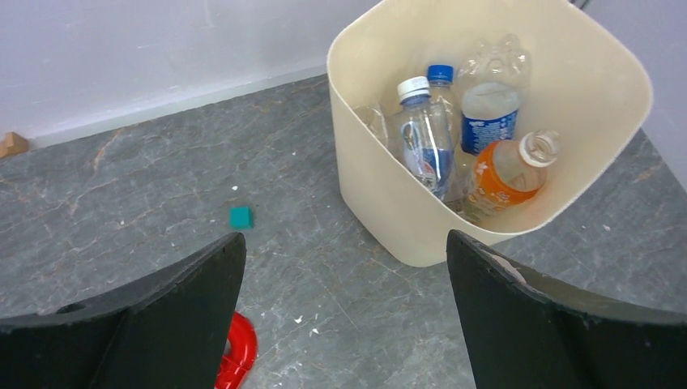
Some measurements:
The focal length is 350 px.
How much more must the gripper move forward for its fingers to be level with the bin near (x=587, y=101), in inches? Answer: About 6.5 inches.
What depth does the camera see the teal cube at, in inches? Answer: About 18.1 inches.
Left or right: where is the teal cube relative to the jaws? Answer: Left.
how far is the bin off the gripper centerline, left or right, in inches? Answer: Right 8.1 inches.
